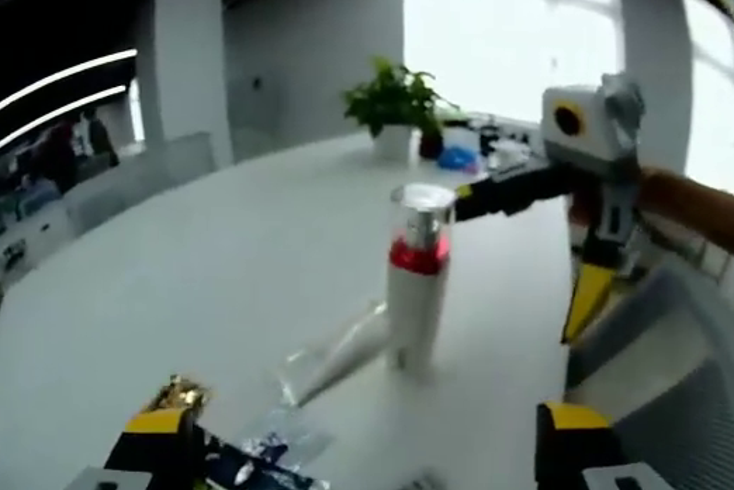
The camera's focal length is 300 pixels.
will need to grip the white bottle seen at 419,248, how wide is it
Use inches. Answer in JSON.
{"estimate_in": 1.5}
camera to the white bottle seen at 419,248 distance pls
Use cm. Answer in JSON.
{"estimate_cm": 18.8}
